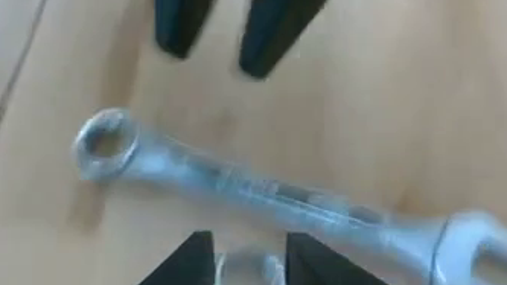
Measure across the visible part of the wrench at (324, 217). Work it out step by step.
Real size ≈ 13.1 cm
Endpoints: (73, 146), (475, 261)
Size in pixels = √((475 - 73)² + (261 - 146)²) = 418 px
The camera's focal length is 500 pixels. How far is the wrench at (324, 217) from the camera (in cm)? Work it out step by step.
Distance = focal length · real size / size in pixels = 500 · 13.1 / 418 = 15.7 cm
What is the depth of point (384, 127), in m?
0.171
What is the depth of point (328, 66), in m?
0.184
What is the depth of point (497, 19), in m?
0.196
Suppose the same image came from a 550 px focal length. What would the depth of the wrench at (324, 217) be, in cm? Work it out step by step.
Distance = focal length · real size / size in pixels = 550 · 13.1 / 418 = 17.2 cm
